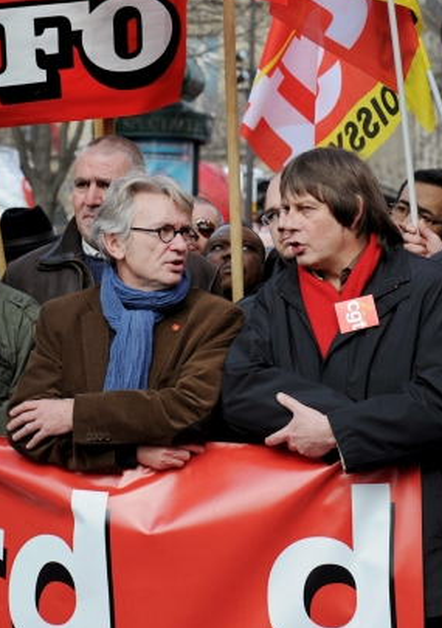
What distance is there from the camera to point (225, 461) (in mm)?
4370

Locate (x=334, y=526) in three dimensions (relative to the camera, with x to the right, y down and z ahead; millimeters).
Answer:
(353, 662, 4247)

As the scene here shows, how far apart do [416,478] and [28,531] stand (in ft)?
4.26

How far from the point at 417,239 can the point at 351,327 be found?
160 cm

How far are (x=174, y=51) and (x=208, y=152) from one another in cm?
3531

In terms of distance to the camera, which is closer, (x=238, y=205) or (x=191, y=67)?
(x=238, y=205)

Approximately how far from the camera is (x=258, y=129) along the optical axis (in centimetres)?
821

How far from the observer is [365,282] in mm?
4208

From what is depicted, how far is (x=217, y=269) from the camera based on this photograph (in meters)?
6.08

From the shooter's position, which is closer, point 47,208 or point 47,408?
point 47,408

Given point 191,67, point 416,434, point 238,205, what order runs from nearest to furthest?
point 416,434
point 238,205
point 191,67

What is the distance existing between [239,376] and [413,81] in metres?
2.64

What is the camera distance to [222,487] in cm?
435

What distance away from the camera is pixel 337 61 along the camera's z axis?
7.72m

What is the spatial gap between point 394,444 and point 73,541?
45.3 inches

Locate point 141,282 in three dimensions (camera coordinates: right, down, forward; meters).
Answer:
(-0.26, -0.10, 4.55)

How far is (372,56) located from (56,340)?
8.67 feet

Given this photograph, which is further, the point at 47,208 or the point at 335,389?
the point at 47,208

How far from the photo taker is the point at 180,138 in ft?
58.0

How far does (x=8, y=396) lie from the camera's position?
4.91 meters

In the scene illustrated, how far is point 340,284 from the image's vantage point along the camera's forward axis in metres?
4.29

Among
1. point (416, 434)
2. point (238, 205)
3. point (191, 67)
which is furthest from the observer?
point (191, 67)

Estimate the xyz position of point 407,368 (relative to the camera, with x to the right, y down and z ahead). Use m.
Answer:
(0.56, 0.16, 4.09)
